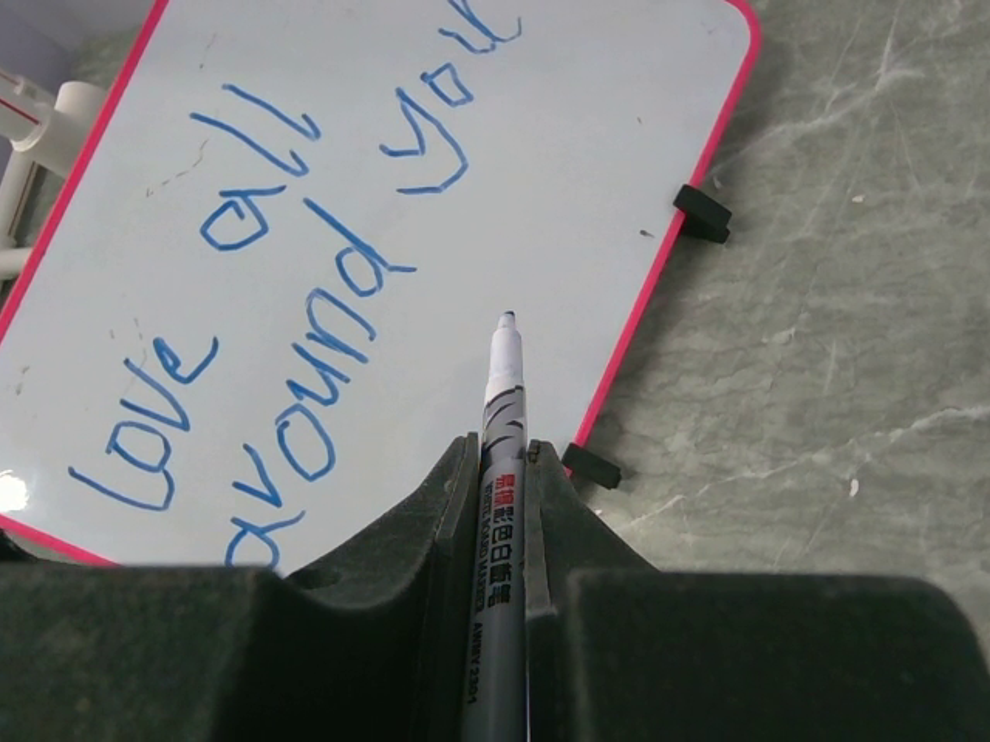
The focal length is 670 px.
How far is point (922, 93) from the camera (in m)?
0.359
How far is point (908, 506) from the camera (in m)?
0.308
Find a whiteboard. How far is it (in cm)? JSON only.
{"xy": [376, 170], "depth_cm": 35.3}
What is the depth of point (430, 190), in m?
0.354
